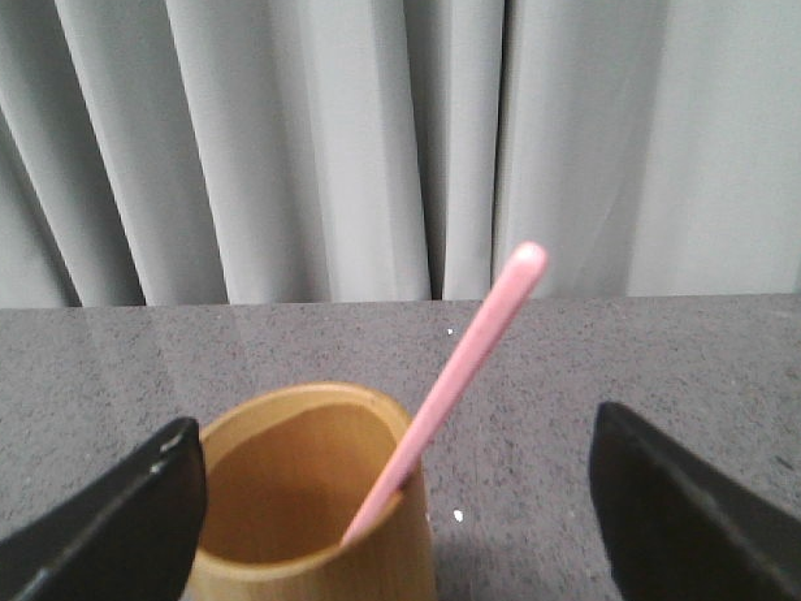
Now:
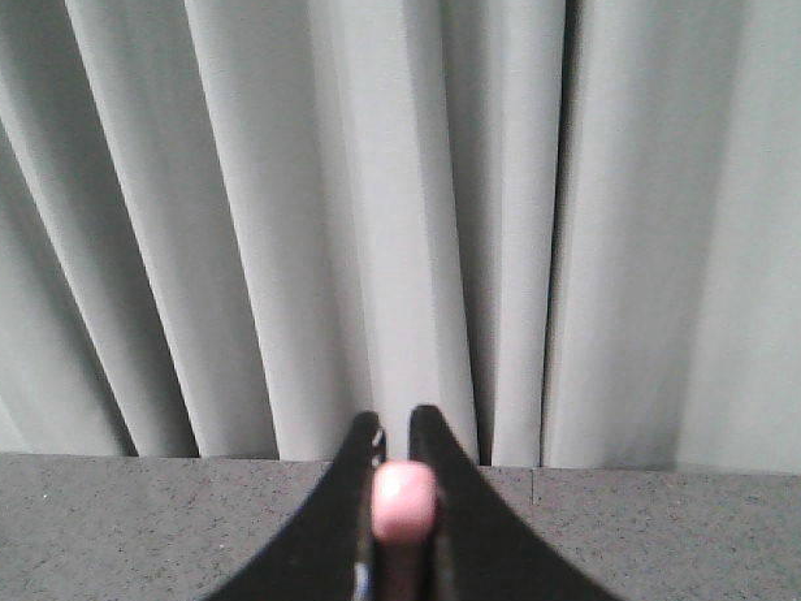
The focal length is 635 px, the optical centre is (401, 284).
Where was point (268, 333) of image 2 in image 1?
[210, 156]
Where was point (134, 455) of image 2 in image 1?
[78, 306]
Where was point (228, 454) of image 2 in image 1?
[175, 303]
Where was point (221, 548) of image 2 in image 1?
[164, 371]
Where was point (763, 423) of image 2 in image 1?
[711, 245]
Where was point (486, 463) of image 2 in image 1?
[438, 298]
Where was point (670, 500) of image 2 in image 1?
[616, 316]
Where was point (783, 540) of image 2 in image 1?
[726, 341]
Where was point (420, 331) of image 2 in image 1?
[368, 147]
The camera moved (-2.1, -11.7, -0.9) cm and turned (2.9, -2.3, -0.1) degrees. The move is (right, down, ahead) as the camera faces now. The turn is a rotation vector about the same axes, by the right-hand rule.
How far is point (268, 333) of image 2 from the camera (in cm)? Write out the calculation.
Match in image 1: (210, 156)
Lens distortion: small
With the camera's turn undone = (210, 156) rotated by (-2.9, 2.3, 0.1) degrees = (239, 190)
Shift in y = 190 - 333 = -143 px
Pixels from centre = 190 - 284 = -94 px
Depth = (focal length * move down - pixels from centre * move ahead) / shift = (635 * (-11.7) - (-94) * (-0.9)) / (-143) = (-7429.5 - 84.6) / (-143) = -7514.1 / (-143) = 52.5 cm
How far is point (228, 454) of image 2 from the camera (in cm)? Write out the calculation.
Match in image 1: (175, 303)
Lens distortion: small
With the camera's turn undone = (175, 303) rotated by (-2.9, 2.3, 0.1) degrees = (203, 334)
Shift in y = 334 - 454 = -120 px
Pixels from centre = 334 - 284 = 50 px
Depth = (focal length * move down - pixels from centre * move ahead) / shift = (635 * (-11.7) - 50 * (-0.9)) / (-120) = (-7429.5 - (-45)) / (-120) = -7384.5 / (-120) = 61.5 cm
